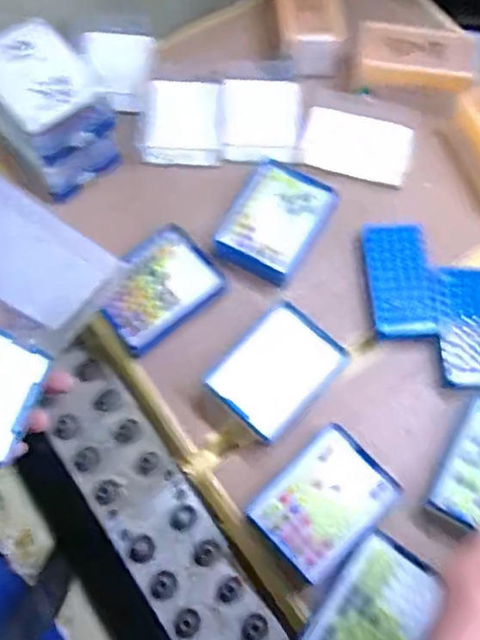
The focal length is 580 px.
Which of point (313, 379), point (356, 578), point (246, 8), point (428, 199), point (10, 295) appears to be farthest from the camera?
point (246, 8)

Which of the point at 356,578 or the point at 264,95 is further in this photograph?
the point at 264,95

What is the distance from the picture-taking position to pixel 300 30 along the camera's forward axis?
0.615 m

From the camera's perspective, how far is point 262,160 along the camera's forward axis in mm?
596

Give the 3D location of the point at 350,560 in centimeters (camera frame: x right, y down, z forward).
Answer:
(8.6, 18.9, 44.8)

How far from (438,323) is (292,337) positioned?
0.133 meters

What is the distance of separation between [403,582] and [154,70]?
0.564 m

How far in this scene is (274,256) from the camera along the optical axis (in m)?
0.544

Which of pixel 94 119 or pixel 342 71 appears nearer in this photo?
pixel 94 119

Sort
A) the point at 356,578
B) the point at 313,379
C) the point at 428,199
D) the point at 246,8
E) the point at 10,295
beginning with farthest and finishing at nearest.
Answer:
the point at 246,8 → the point at 428,199 → the point at 313,379 → the point at 356,578 → the point at 10,295

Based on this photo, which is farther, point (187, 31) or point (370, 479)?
point (187, 31)

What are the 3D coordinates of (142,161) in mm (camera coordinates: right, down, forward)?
(-98, -160, 606)

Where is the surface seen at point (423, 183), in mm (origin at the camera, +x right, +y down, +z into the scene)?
(189, -140, 592)

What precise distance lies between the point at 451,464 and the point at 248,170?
1.141 feet

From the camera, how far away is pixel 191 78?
650 mm

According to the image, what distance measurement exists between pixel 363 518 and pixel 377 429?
0.081 metres

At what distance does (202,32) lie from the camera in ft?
2.172

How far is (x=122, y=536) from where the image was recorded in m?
0.498

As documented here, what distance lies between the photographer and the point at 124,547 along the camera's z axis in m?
0.495

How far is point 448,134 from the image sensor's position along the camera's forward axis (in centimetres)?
60.4

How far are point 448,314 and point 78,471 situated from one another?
0.356m

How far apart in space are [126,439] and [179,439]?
53 mm

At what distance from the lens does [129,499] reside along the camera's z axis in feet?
1.667
